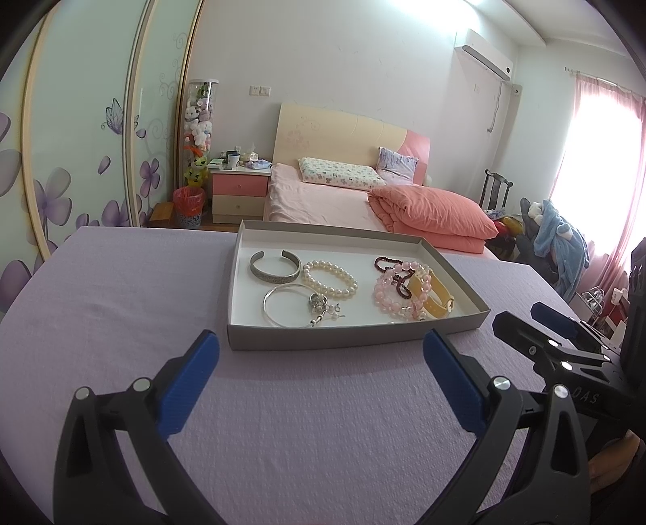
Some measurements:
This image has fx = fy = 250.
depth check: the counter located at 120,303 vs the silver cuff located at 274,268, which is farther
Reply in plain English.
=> The silver cuff lies farther out.
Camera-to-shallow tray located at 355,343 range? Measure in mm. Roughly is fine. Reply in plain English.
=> Its depth is about 238 mm.
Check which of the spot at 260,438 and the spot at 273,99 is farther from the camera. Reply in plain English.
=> The spot at 273,99 is more distant.
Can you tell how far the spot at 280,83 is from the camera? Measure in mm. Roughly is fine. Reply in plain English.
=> Approximately 1655 mm.
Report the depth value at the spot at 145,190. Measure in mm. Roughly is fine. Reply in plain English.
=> The depth is 1316 mm.
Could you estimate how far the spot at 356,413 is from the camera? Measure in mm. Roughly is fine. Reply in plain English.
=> Close to 180 mm.
